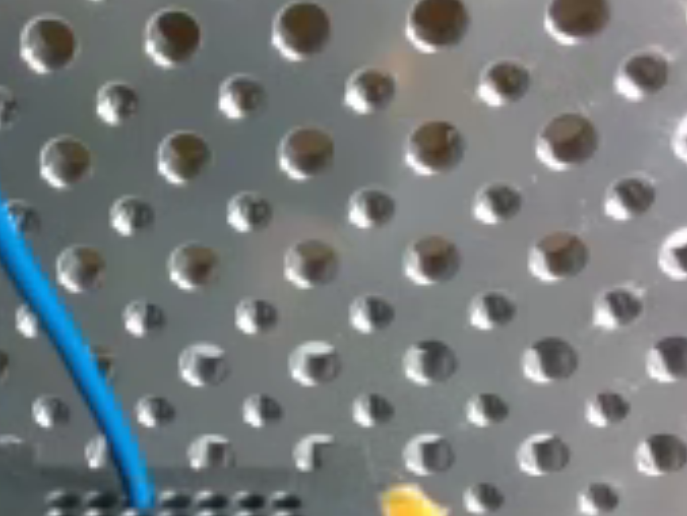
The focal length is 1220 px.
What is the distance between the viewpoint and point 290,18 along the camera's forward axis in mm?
194

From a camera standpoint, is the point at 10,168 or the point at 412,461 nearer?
the point at 10,168

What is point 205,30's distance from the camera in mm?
191

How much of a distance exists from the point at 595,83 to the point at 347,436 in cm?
7.6

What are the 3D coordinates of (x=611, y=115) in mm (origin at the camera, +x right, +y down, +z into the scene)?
(40, -21, 198)

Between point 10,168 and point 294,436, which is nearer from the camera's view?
point 10,168

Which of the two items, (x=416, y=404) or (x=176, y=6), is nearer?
(x=176, y=6)

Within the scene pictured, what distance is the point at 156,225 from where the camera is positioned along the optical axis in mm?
206

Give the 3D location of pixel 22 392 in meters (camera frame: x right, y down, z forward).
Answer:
(-0.059, 0.025, 0.221)

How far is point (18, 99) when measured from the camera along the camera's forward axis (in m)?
0.196

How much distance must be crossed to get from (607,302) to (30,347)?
0.330 ft

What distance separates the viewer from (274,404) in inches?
8.90

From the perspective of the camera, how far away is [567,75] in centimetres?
19.5

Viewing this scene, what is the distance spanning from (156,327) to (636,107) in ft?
0.283

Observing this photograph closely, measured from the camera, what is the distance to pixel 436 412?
0.223 m

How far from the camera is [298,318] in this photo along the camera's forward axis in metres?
0.214

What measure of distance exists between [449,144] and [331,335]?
3.8 centimetres

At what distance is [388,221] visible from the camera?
0.207 meters

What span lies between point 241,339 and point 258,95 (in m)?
0.044

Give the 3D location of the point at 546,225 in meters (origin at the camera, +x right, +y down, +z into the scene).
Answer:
(0.032, -0.005, 0.207)
